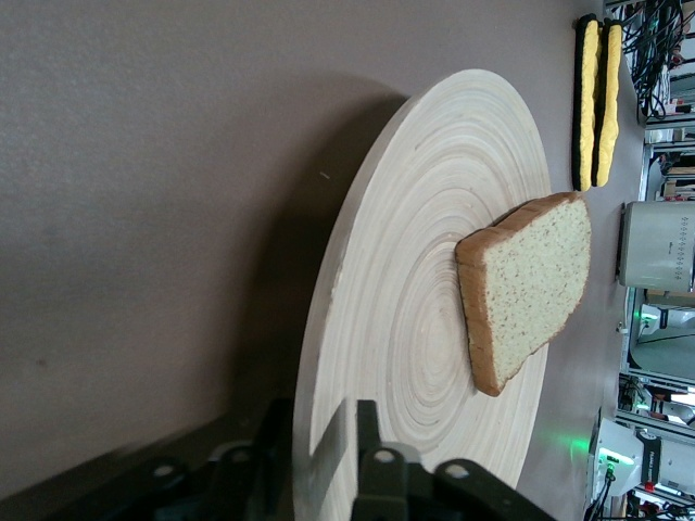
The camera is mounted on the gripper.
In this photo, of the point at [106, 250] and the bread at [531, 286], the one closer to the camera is the point at [106, 250].
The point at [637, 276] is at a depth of 116.6 centimetres.
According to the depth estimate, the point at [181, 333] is 12.6 centimetres from the camera.
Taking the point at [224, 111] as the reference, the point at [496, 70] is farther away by 19.4 centimetres.
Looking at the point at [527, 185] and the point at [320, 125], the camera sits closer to the point at [320, 125].
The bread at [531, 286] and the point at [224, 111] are 23.7 centimetres apart.
